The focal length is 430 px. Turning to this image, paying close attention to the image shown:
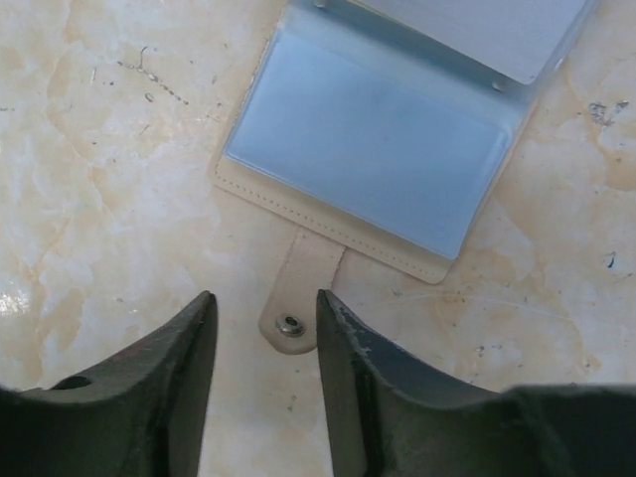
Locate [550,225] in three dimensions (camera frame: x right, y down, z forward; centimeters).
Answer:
(9.1, -0.5, 17.8)

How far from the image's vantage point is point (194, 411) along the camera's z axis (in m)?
0.099

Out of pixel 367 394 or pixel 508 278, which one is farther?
pixel 508 278

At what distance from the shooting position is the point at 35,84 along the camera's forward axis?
0.164 m

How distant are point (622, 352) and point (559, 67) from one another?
117 millimetres

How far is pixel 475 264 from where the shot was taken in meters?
0.179

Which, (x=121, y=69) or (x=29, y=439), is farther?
(x=121, y=69)

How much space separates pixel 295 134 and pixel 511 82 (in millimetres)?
79

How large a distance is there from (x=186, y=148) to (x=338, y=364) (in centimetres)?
11.2

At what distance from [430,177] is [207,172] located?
87 millimetres

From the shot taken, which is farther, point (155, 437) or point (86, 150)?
point (86, 150)

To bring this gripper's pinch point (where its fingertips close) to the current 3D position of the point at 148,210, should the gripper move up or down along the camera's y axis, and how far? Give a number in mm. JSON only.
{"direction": "up", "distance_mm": 33}

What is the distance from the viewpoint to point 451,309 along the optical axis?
18.2 cm

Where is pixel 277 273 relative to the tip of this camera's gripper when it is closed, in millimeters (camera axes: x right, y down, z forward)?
(1, -7, 31)

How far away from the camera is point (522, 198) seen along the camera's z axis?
176 millimetres

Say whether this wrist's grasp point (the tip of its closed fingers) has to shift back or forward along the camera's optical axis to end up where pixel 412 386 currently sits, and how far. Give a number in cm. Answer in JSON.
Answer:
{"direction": "back", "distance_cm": 7.3}

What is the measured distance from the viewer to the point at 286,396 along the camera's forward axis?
0.187 meters

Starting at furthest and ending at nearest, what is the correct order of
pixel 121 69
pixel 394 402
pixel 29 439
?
pixel 121 69 > pixel 394 402 > pixel 29 439

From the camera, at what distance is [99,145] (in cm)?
16.8

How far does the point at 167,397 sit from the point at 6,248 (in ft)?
0.495

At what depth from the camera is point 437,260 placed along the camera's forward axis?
17.9 cm

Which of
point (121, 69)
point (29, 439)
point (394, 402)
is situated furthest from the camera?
point (121, 69)

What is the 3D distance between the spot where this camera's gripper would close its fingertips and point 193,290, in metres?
0.047

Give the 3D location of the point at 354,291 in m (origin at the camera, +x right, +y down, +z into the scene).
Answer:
(0.015, 0.022, 0.180)

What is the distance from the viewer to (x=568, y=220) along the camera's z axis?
6.98 inches

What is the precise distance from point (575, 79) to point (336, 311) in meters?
0.129

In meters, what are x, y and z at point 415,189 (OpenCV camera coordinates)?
(0.036, -0.018, 0.163)
